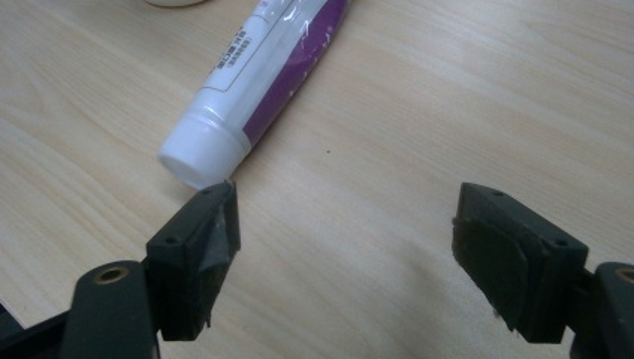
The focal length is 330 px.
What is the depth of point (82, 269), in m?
0.12
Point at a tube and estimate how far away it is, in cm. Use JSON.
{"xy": [278, 45], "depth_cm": 14.3}
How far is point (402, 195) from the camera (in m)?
0.14
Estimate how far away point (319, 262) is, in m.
0.13
